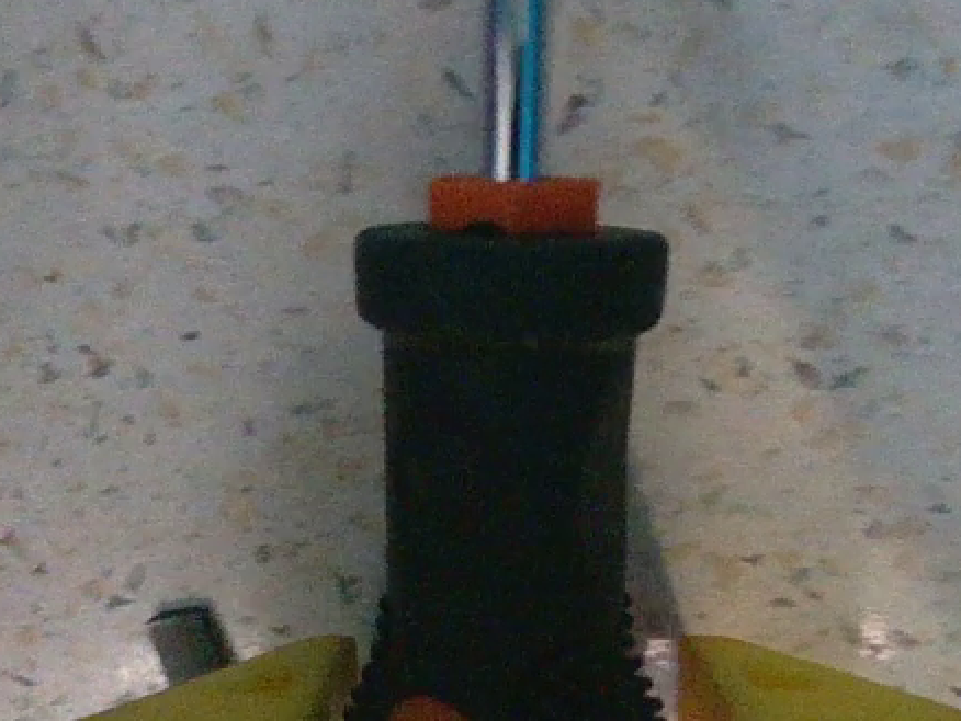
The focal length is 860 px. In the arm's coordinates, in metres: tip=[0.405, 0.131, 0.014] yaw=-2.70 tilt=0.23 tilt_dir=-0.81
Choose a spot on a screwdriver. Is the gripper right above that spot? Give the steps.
Screwdriver: pixel (503, 397)
Going straight down, the gripper lands at: (518, 680)
Error right in the image: about 0.000 m
Error up in the image: about 0.038 m
Image right, in the arm's axes = (cos(yaw), sin(yaw)) = (cos(-2.70), sin(-2.70)) = (-0.904, -0.427)
Image up, in the arm's axes = (-sin(yaw), cos(yaw)) = (0.427, -0.904)
Move = error right * image right + error up * image up = 0.000 * (-0.904, -0.427) + 0.038 * (0.427, -0.904) = (0.016, -0.034) m
New position = tip + move = (0.405, 0.131) + (0.016, -0.034) = (0.421, 0.097) m
Distance to move = sqrt(0.016^2 + (-0.034)^2) = 0.038 m
Lined up (within 0.02 m)? 0.038 >= 0.02, so no
